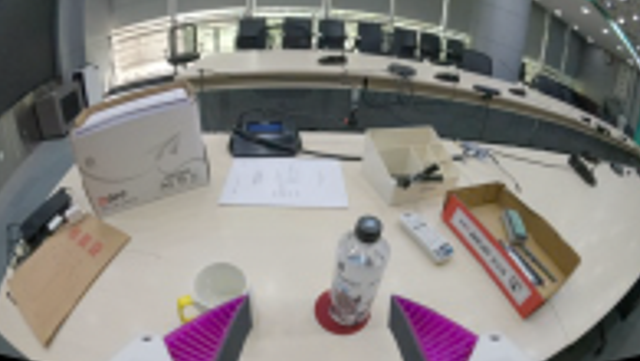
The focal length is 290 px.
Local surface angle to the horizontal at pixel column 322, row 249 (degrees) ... 0
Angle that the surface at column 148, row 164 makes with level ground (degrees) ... 88
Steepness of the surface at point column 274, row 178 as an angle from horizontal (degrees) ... 1
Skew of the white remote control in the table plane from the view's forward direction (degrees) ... 27
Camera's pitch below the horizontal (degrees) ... 34
